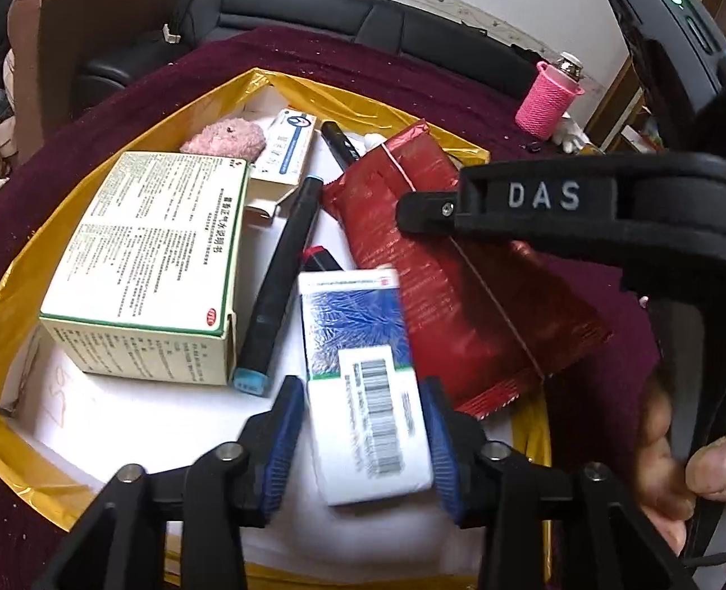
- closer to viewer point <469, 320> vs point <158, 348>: Point <158, 348>
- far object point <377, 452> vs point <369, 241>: Point <369, 241>
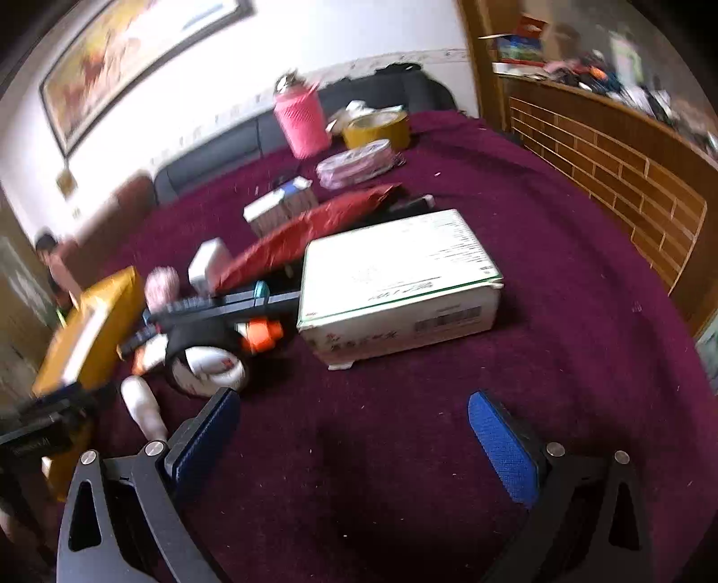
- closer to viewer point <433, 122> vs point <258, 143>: Point <433, 122>
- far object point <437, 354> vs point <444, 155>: Point <444, 155>
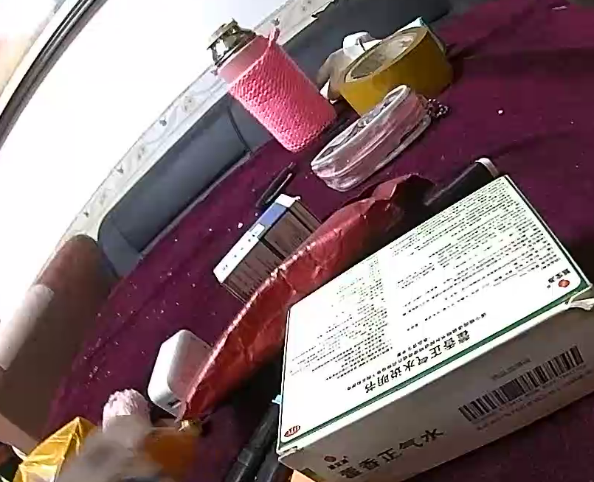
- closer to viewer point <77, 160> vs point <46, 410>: Point <46, 410>
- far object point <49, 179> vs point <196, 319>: Point <49, 179>
